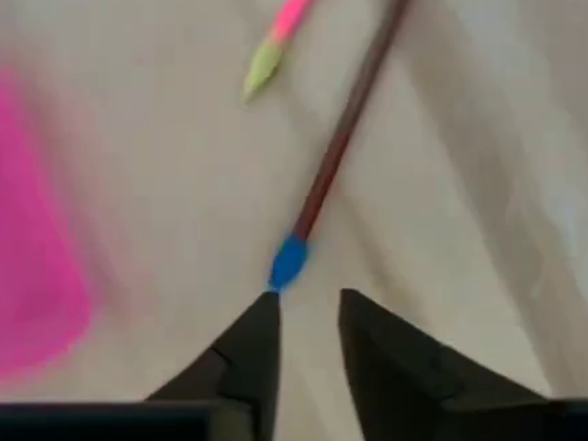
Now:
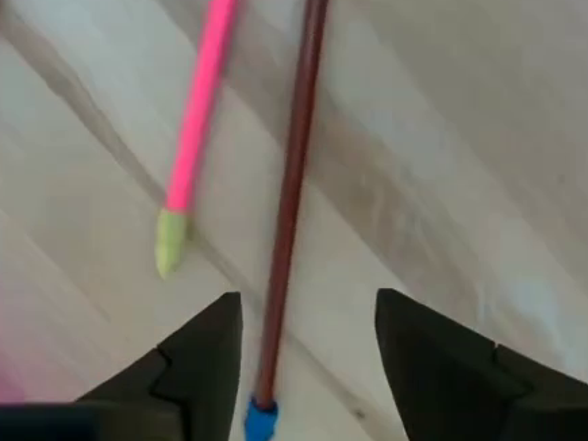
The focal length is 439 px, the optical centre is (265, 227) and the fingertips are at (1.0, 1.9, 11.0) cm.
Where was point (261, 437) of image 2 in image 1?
[291, 268]
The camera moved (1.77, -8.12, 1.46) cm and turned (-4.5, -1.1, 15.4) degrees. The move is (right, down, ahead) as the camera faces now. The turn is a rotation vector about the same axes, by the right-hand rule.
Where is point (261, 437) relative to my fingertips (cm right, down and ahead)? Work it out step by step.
In image 1: (291, 268)
Lens distortion: small
Without the rotation = (291, 268) rotated by (4.5, 1.1, -15.4) degrees = (305, 224)
Disparity in y = 224 − 437 = -213 px
Pixels from centre = 224 − 227 = -3 px
Depth = (focal length × move down − pixels from centre × move ahead) ÷ disparity = (439 × (-8.12) − (-3) × 1.46) ÷ (-213) = (-3564.68 − (-4.38)) ÷ (-213) = -3560.3 ÷ (-213) = 16.7 cm
Right of the camera = (x − centre x) × depth ÷ focal length = (261 − 265) × 16.7 ÷ 439 = -0.2 cm
Down from the camera = (y − centre y) × depth ÷ focal length = (437 − 227) × 16.7 ÷ 439 = 8.0 cm
From the fingertips = (right, down, depth) − fingertips = (-0.2, 8.0, 16.7) − (1.0, 1.9, 11.0) = (-1.2, 6.1, 5.7) cm
Between the fingers? no
